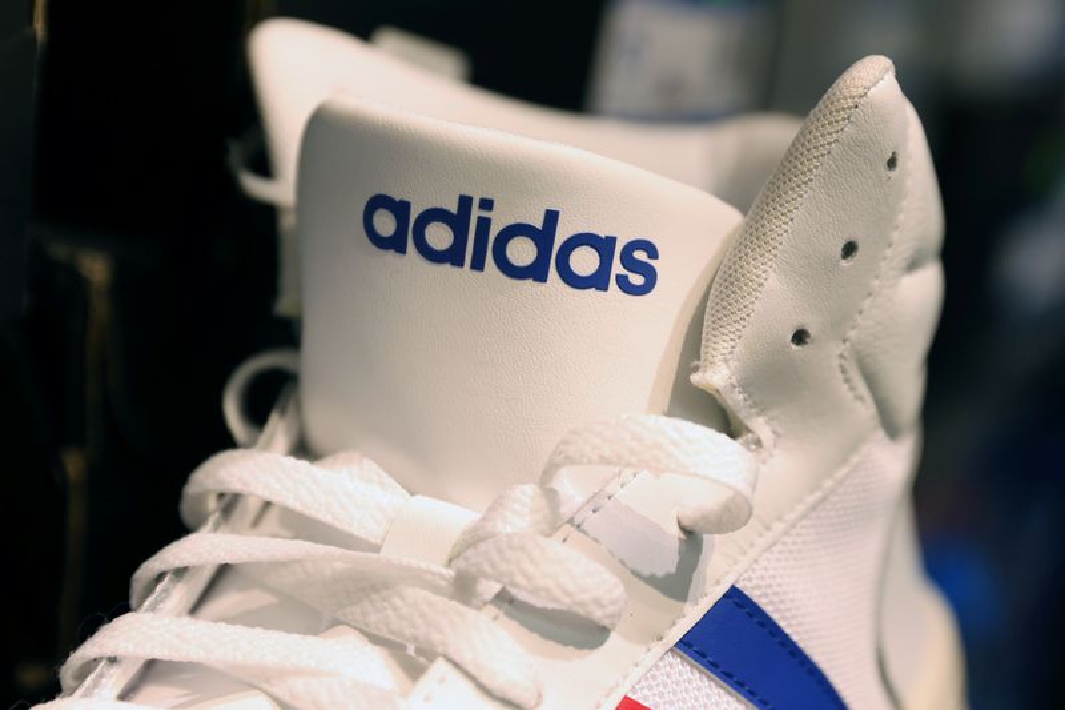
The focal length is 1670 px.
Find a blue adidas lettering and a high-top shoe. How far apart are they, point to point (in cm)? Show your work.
Blue adidas lettering: pixel (501, 239), depth ≈ 32.8 cm
High-top shoe: pixel (577, 424), depth ≈ 33.4 cm
Offset across the image ≈ 3.9 cm
Depth offset = 33.4 - 32.8 = 0.6 cm
Straight-line distance = sqrt(offset across the image^2 + depth offset^2) = sqrt(3.9^2 + 0.6^2) = 3.9 cm
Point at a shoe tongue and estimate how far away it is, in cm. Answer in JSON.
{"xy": [486, 296], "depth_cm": 33.1}
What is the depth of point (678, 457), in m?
0.313
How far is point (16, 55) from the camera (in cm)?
35.6
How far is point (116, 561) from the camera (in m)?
0.435
